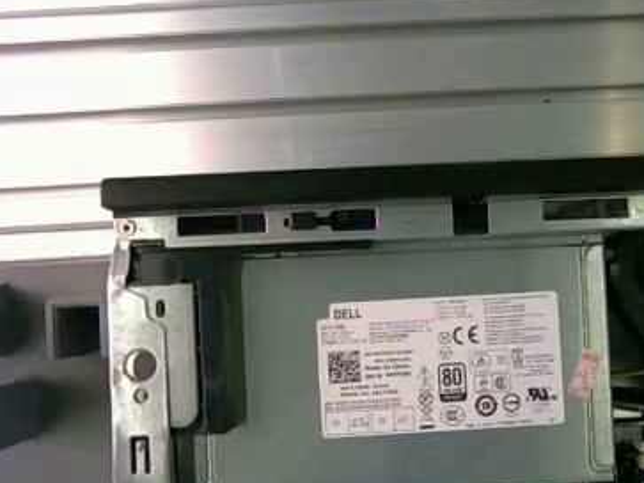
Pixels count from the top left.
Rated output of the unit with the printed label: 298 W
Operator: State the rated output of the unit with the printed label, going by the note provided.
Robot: The rated output of the labelled unit is 298 W.
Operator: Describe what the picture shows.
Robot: An open computer case holds a grey metal unit with a white Dell label, next to a ridged silver surface and some grey plastic-looking parts.
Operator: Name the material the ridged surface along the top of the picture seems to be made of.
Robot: Silvery metal, likely aluminium
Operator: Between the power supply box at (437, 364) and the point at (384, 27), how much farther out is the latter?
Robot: The extra depth of the point at (384, 27) over the power supply box at (437, 364) is 173 mm.
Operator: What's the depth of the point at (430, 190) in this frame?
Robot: By my estimate, the point at (430, 190) is 211 mm from the camera.
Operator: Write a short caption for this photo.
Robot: A labelled Dell power supply sits inside an open computer case.
